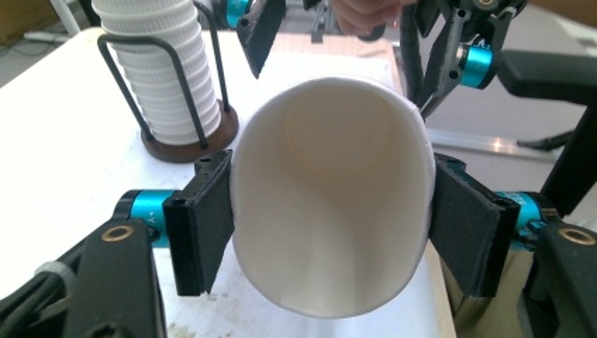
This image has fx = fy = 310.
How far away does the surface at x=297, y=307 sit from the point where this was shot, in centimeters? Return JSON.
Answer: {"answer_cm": 9.9}
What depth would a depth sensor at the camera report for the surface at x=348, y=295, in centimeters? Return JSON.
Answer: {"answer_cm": 9.9}
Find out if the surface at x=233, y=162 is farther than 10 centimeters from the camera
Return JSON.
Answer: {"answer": false}
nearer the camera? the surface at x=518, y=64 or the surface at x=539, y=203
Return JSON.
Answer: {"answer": "surface at x=539, y=203"}
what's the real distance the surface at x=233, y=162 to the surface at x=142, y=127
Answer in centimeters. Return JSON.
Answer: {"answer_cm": 27.8}
